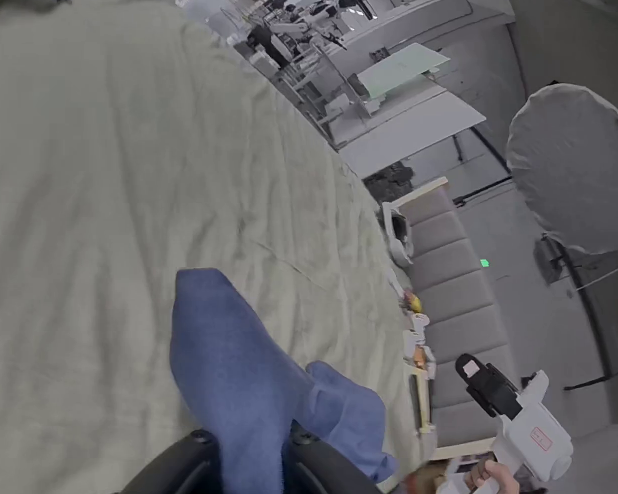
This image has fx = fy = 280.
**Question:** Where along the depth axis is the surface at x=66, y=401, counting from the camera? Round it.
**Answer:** It's about 10 centimetres away.

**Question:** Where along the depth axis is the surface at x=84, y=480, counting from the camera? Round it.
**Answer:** It's about 8 centimetres away.

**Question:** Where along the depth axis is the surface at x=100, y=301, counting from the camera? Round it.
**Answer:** It's about 15 centimetres away.

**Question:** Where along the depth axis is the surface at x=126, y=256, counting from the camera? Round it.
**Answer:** It's about 19 centimetres away.

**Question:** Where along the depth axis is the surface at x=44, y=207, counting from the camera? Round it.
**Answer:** It's about 14 centimetres away.

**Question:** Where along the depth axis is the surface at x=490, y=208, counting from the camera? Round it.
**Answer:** It's about 718 centimetres away.

